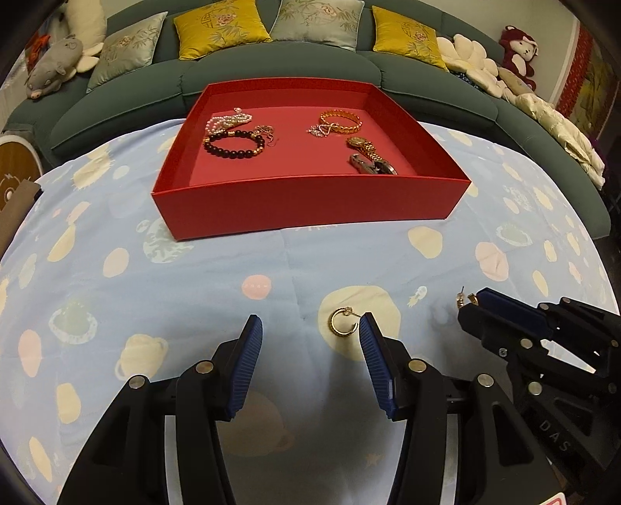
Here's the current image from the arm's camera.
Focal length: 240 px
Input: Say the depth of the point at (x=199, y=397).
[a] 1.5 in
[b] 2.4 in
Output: b
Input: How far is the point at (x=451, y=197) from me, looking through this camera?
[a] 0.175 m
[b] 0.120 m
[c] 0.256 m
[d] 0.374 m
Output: a
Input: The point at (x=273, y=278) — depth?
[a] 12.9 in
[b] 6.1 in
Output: b
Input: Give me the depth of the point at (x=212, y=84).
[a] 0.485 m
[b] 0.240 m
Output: b
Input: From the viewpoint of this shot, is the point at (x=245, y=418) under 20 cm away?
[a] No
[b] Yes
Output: b
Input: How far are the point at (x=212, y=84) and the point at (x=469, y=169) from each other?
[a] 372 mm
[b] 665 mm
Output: a
